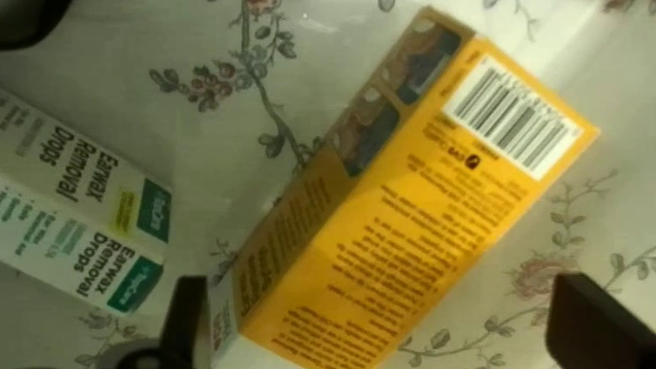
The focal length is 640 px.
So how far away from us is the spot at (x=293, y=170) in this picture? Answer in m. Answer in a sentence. In this image, the depth of the spot at (x=293, y=170) is roughly 0.225 meters.
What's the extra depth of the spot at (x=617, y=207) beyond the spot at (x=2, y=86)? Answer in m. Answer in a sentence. The extra depth of the spot at (x=617, y=207) over the spot at (x=2, y=86) is 0.054 meters.
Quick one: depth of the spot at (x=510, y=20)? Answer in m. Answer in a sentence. The spot at (x=510, y=20) has a depth from the camera of 0.215 meters.
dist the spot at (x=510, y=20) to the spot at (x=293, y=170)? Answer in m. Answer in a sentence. The distance separating the spot at (x=510, y=20) and the spot at (x=293, y=170) is roughly 0.085 meters.
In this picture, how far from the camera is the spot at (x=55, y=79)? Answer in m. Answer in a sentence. The z-distance from the camera to the spot at (x=55, y=79) is 0.198 meters.
